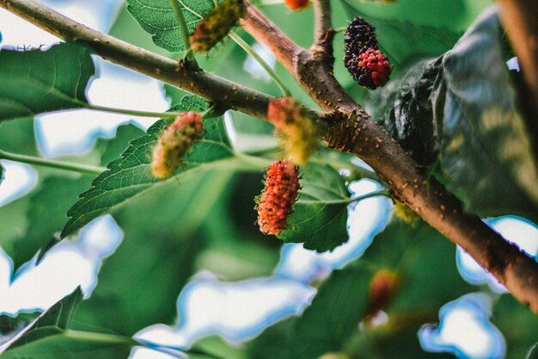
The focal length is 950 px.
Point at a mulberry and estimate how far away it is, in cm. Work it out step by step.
Location: (278, 197)
Edges: (268, 233), (287, 160)
Size in pixels = √((287 - 268)² + (233 - 160)²) = 75 px
Real size ≈ 2.3 cm
Depth = focal length × real size / size in pixels = 950 × 2.3 / 75 = 29.1 cm
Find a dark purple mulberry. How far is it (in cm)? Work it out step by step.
Location: (365, 55)
Edges: (353, 20), (376, 87)
Size in pixels = √((376 - 353)² + (87 - 20)²) = 71 px
Real size ≈ 2.3 cm
Depth = focal length × real size / size in pixels = 950 × 2.3 / 71 = 30.8 cm
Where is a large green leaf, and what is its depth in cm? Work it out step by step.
Location: (139, 170)
Edges: (67, 213), (223, 129)
Size in pixels = √((223 - 67)² + (213 - 129)²) = 177 px
Real size ≈ 5.8 cm
Depth = focal length × real size / size in pixels = 950 × 5.8 / 177 = 31.1 cm
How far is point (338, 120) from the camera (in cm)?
27.8
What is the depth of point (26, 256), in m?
0.401
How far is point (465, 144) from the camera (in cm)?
25.2
